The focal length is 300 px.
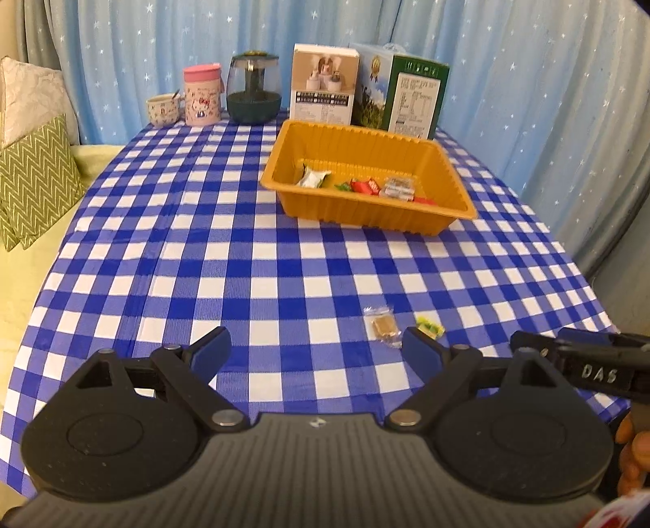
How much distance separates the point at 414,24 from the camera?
618 mm

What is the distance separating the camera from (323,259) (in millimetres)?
350

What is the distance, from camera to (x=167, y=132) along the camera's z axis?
0.58 meters

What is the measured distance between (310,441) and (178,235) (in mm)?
352

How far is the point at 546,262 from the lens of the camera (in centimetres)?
39.0

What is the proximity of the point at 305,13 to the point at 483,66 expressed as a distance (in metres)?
0.56

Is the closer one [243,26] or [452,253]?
[452,253]

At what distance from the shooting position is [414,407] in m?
0.06

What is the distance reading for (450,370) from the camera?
0.255 feet

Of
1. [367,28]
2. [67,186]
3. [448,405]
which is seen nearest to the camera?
[448,405]

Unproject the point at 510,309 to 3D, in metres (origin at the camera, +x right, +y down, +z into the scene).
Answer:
(0.242, 0.065, 0.318)

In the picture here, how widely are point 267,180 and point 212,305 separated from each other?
152mm

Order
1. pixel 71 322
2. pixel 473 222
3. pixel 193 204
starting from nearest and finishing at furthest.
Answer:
pixel 71 322 → pixel 193 204 → pixel 473 222

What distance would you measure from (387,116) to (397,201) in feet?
0.93

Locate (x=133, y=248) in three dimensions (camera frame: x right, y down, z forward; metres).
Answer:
(-0.228, -0.011, 0.329)

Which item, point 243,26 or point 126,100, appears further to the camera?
point 126,100

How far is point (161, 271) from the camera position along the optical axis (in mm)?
311

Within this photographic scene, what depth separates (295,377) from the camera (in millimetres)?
246

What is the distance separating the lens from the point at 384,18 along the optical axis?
2.091 feet

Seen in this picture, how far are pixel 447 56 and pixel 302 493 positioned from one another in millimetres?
995

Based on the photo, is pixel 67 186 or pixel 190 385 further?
pixel 67 186

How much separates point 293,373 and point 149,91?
3.514ft

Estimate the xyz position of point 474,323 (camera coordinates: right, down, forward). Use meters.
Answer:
(0.177, 0.075, 0.301)
